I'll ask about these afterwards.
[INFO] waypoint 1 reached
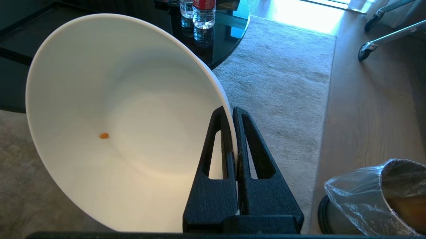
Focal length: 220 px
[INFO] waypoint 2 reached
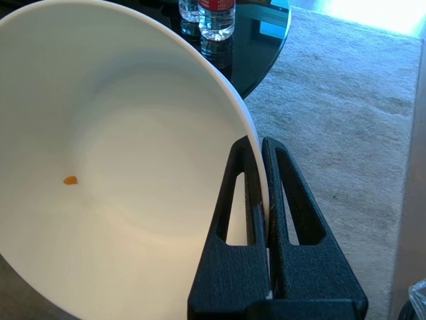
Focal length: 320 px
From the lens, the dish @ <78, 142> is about 0.17m away.
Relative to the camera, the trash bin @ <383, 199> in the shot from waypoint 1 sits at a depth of 0.48m.
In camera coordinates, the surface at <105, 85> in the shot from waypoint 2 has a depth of 0.16m.
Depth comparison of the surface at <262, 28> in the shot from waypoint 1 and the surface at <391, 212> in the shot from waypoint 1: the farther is the surface at <262, 28> in the shot from waypoint 1.
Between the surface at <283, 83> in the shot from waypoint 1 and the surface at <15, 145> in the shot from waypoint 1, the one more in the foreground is the surface at <15, 145> in the shot from waypoint 1.
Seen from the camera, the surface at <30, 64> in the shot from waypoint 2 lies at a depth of 0.13m.
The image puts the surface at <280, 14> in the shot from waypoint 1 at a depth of 1.56m.
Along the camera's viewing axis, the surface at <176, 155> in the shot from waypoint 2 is 0.17m out.
